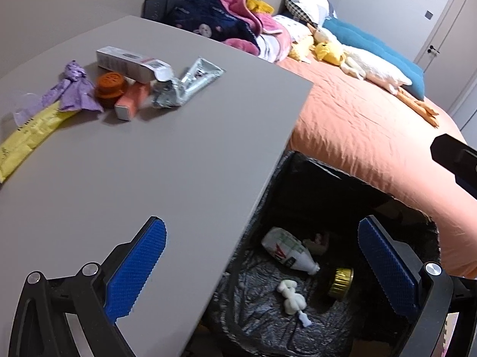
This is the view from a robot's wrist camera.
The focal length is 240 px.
<question>Looking at the white bottle, how wide is it (metres)? A rough figure will do.</question>
<answer>Something like 0.06 meters.</answer>
<question>When you look at this photo, can you tell me which of the two, the grey table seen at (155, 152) or the black liner, is positioned farther away from the camera that took it?</question>
<answer>I think the black liner.</answer>
